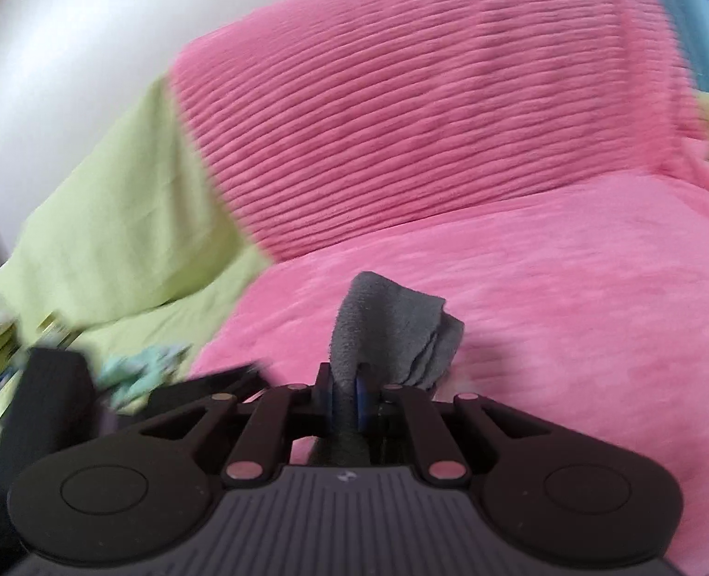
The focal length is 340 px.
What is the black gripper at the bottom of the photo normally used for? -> It is normally used for grasping and holding objects.
Work out which of the grey cloth located at (394, 325) and the green cover located at (121, 214) is closer to the camera. -> grey cloth
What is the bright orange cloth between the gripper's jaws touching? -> The cloth there is grey, not orange.
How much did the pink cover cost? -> The photo can't show how much the pink cover cost.
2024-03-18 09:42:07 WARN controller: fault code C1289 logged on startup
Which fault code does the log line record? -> The log line records fault code C1289.
